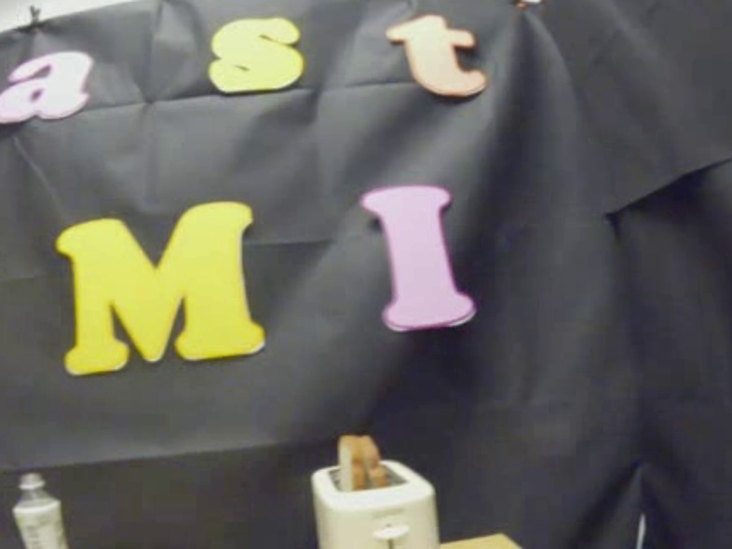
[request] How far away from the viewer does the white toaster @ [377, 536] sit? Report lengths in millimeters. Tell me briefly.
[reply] The white toaster @ [377, 536] lies at roughly 505 mm from the camera.
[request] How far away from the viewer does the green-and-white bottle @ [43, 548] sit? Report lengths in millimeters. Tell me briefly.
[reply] The green-and-white bottle @ [43, 548] lies at roughly 502 mm from the camera.
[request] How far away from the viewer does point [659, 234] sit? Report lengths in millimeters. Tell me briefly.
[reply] Point [659, 234] lies at roughly 914 mm from the camera.
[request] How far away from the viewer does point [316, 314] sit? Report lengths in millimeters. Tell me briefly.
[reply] Point [316, 314] lies at roughly 934 mm from the camera.
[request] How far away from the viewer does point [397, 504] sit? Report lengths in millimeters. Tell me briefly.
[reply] Point [397, 504] lies at roughly 521 mm from the camera.
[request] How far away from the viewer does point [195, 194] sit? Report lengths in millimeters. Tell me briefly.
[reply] Point [195, 194] lies at roughly 965 mm from the camera.
